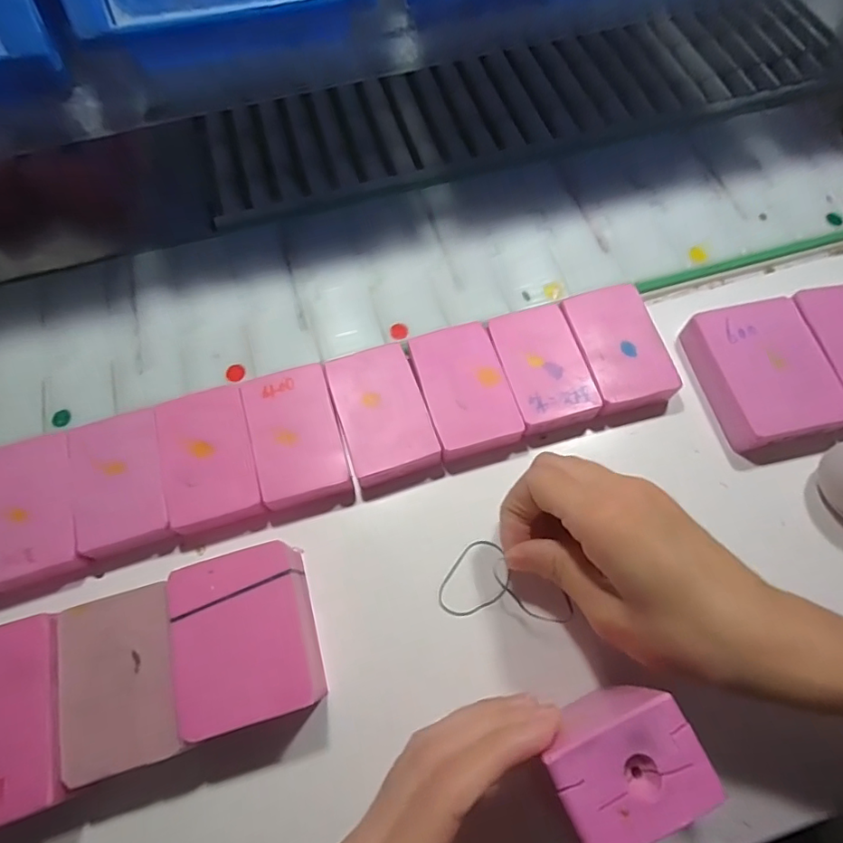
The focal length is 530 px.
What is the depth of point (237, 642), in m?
0.22
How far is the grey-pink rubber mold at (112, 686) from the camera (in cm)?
22.7
